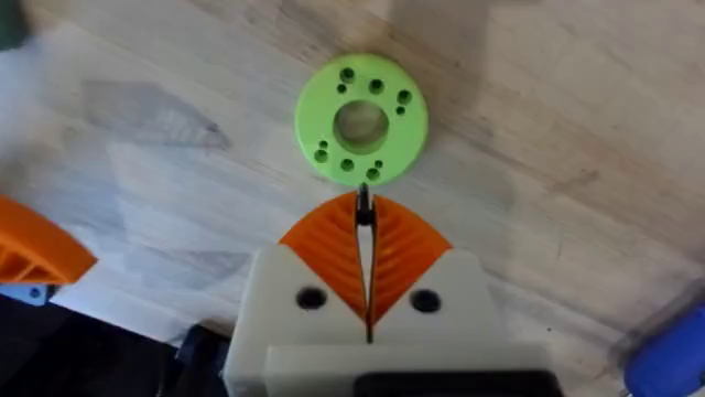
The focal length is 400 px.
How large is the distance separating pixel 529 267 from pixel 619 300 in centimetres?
9.1

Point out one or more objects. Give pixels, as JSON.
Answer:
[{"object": "thin dark screw", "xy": [362, 207]}]

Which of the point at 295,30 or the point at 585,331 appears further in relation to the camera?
the point at 585,331

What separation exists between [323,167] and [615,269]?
26.1 cm

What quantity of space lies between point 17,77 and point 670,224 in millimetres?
498

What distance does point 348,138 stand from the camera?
0.939 feet

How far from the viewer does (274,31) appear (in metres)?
0.260

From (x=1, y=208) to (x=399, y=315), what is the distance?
0.507 ft

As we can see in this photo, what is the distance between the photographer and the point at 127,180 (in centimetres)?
32.0

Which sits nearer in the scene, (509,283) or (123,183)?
(123,183)

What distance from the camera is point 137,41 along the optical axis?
267mm

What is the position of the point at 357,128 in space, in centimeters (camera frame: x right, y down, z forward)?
(0.0, -4.6, 28.6)

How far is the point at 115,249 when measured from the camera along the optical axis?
35.5 centimetres

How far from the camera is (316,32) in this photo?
259mm

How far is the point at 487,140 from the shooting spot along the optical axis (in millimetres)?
290

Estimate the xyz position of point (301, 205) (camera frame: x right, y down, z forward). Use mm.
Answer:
(-45, 10, 324)

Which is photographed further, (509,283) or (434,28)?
(509,283)

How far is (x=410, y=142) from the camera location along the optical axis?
0.272 metres
